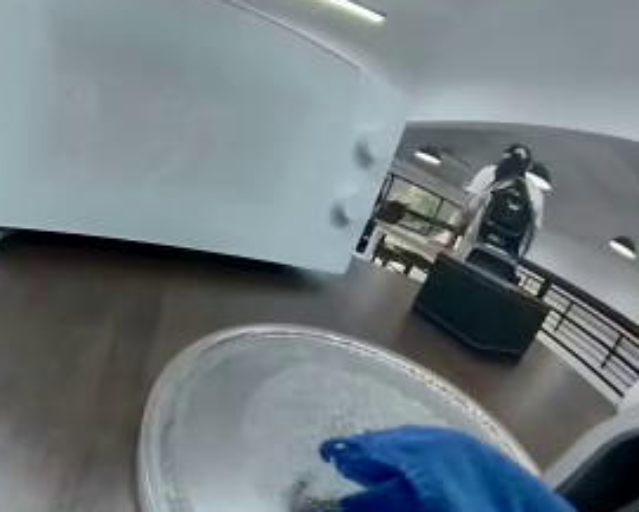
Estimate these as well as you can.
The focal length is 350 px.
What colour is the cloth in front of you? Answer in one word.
Blue
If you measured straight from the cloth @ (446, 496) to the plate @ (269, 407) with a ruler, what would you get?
10.4 cm
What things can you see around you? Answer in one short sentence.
I can see a cloth, a round plate, a pale boxy object, a dark box, a tabletop, a railing, ceiling lamps and a person in the background.
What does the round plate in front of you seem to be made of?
It seems to be made of clear glass.
